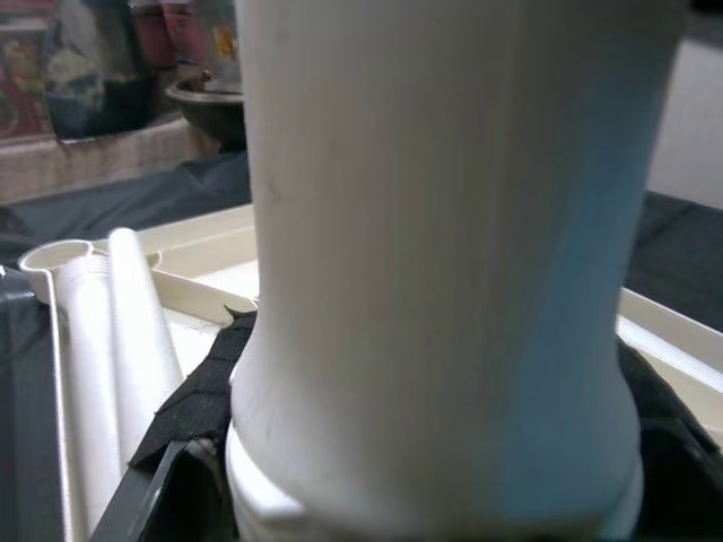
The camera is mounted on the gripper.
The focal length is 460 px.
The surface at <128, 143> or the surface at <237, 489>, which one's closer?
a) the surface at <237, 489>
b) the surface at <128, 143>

a

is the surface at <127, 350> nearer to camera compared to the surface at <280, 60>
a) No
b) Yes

a

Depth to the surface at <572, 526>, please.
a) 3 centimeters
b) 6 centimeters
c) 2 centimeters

b

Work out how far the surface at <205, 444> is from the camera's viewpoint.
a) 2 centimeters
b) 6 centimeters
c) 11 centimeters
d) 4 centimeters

b

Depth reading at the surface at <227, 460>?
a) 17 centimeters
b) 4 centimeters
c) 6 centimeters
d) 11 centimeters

c

